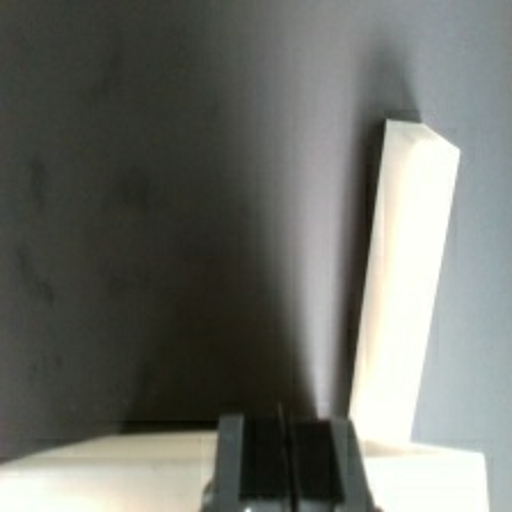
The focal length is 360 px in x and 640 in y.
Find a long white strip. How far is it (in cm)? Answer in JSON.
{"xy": [419, 168], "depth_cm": 16.0}
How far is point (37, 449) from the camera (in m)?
0.199
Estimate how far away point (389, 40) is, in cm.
17.6
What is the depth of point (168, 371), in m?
0.199
